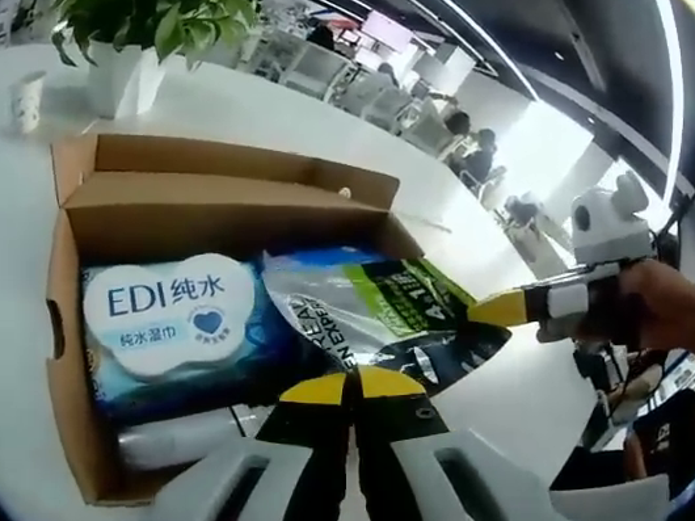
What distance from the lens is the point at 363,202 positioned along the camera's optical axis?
31.0cm

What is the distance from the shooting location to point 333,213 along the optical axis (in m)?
0.24

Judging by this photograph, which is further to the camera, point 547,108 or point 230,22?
point 547,108

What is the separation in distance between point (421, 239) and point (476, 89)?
6254 millimetres

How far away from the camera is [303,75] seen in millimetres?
1925

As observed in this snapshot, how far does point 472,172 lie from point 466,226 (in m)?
2.69

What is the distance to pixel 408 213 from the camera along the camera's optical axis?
0.55 m

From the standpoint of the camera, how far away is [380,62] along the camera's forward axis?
278.3 centimetres

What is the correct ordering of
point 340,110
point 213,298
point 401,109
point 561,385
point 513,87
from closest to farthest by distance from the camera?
point 213,298
point 561,385
point 340,110
point 401,109
point 513,87

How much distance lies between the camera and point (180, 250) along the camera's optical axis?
168mm

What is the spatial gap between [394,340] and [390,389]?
0.07m

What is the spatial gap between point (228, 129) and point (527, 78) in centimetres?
603.2

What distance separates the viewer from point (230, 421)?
0.13m

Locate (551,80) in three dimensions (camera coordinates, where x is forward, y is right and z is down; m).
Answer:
(3.052, 3.574, -3.048)

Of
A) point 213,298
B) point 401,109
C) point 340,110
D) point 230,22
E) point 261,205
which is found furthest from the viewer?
point 401,109

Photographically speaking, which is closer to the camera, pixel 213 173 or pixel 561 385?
pixel 213 173

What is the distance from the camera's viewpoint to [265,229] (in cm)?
20.8

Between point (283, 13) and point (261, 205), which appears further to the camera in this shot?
point (283, 13)

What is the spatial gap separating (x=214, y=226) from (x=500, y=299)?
0.21 m

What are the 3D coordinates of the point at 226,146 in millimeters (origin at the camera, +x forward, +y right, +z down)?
(284, -142, -133)

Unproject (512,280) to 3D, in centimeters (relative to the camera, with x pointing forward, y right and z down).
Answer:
(63.2, 42.8, 5.5)

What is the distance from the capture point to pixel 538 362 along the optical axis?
427mm

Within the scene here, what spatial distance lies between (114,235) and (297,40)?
2.50 m
